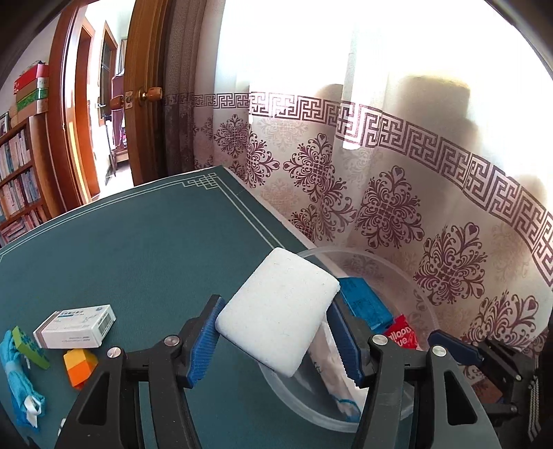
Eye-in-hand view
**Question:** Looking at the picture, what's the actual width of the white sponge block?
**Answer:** Best guess: 1.7 inches.

